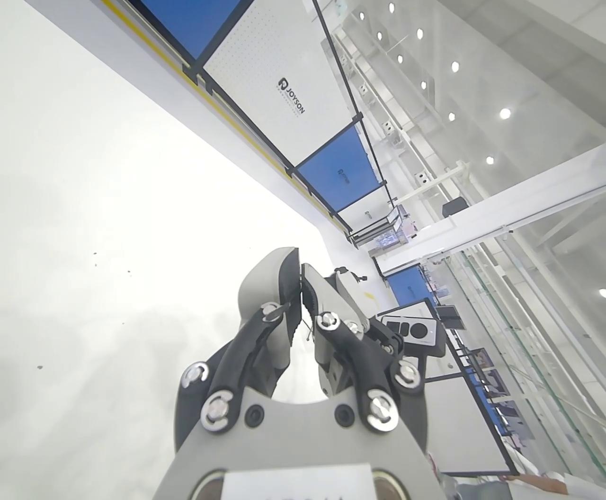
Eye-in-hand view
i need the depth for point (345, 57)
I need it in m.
4.696

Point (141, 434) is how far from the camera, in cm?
16.7

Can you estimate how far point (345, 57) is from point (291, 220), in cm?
618.1

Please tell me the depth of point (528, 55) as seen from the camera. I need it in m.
2.357

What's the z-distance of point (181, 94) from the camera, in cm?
154.2

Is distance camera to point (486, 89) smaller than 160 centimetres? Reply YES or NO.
NO

